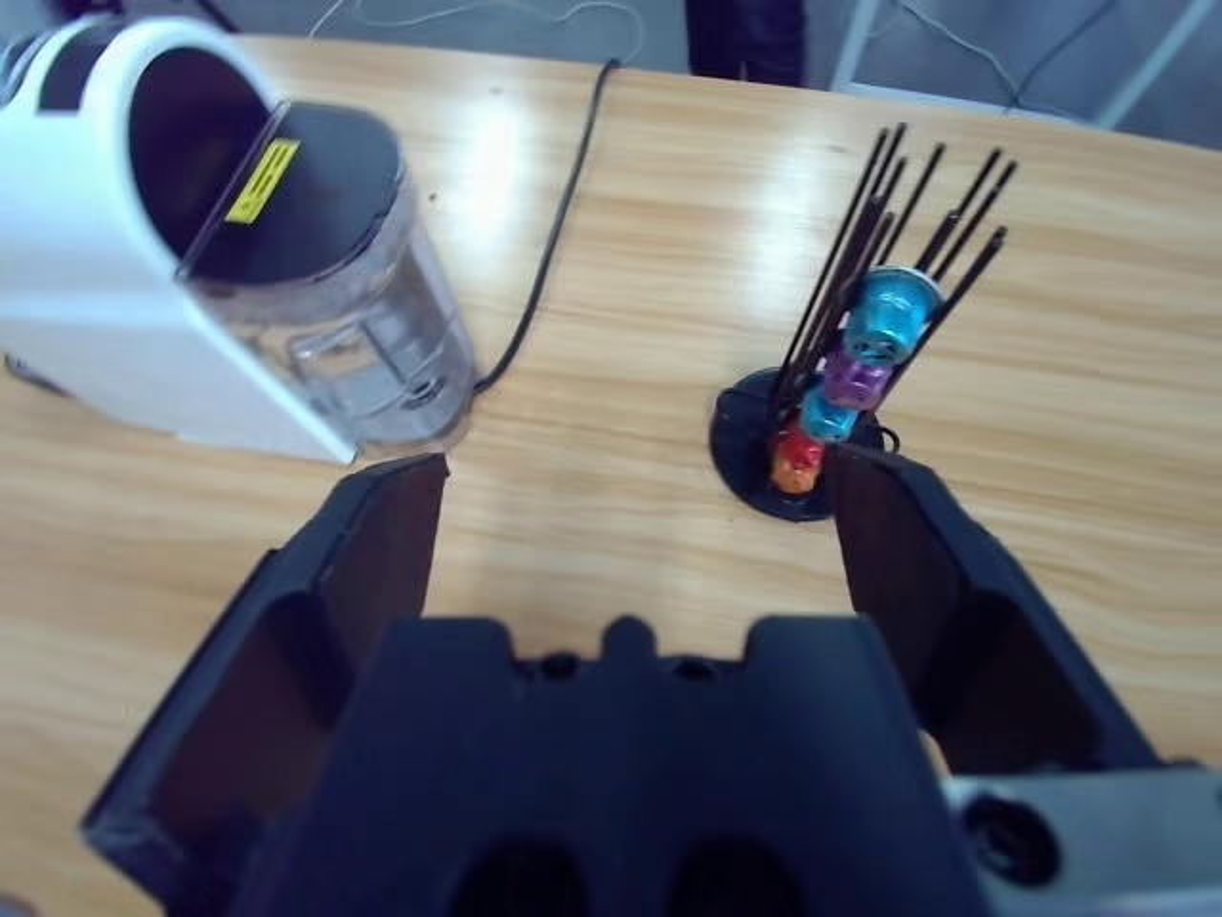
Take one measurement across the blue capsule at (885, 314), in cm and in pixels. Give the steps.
Actual span ≈ 2.6 cm
Edges: (860, 300), (922, 335)
Span in the image = sqrt((922 - 860)^2 + (335 - 300)^2) = 71 px
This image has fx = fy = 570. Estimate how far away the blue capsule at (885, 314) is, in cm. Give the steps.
Distance from the camera = focal length * actual span / span in the image = 570 * 2.6 / 71 = 20.9 cm
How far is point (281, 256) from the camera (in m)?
0.220
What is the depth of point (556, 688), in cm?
5.3
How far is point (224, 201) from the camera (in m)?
0.230
